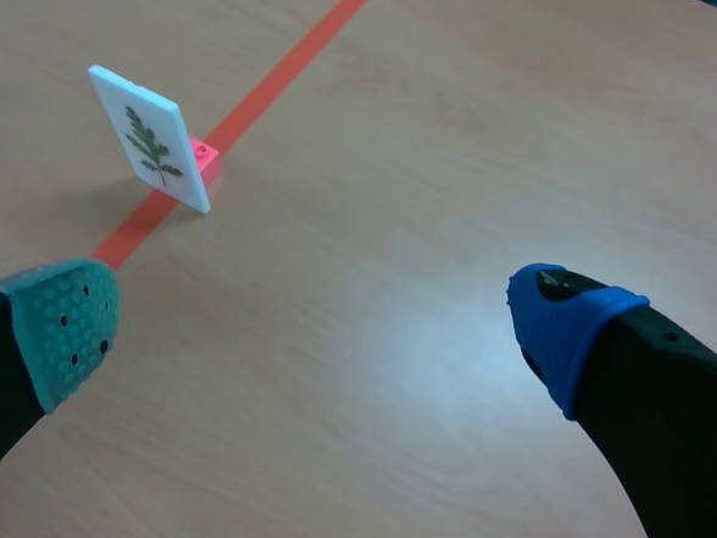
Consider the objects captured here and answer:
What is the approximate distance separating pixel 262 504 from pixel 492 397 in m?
0.141

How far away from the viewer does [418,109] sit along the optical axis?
1.238ft

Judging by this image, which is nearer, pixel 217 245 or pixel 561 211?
pixel 217 245

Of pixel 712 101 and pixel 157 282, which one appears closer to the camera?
pixel 157 282

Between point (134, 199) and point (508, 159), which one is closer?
point (134, 199)

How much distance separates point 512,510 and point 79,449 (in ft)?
0.772

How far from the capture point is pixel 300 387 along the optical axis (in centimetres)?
27.7

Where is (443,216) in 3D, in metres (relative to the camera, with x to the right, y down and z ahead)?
(0.059, -0.037, 0.336)

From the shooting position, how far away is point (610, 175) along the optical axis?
14.33 inches

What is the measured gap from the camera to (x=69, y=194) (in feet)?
1.049

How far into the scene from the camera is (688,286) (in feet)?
1.072

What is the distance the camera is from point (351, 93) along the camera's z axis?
1.244 feet

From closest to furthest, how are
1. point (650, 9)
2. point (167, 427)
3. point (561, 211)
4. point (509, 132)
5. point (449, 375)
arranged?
point (167, 427), point (449, 375), point (561, 211), point (509, 132), point (650, 9)

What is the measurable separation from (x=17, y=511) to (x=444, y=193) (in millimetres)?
311

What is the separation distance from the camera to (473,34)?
16.61 inches

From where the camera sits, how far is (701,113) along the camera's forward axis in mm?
402

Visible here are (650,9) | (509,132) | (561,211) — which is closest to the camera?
(561,211)

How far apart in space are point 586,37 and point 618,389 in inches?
17.83

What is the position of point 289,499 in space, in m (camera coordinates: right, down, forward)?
(-0.036, 0.121, 0.251)

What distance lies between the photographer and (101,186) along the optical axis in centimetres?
32.4

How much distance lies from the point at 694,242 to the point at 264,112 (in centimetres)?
33.2

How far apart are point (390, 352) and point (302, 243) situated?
0.302 ft

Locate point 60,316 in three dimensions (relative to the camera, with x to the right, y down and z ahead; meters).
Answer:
(-0.059, 0.009, 0.094)
